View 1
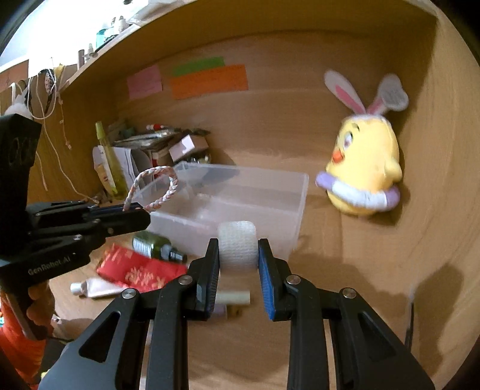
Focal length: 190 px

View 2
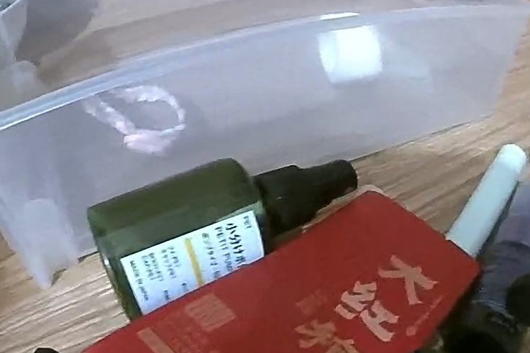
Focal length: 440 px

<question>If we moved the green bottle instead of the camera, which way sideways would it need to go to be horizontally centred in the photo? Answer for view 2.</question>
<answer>Right</answer>
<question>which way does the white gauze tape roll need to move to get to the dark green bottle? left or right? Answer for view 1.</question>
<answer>Left</answer>
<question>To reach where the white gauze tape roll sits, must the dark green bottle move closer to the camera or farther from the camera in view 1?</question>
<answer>Closer</answer>
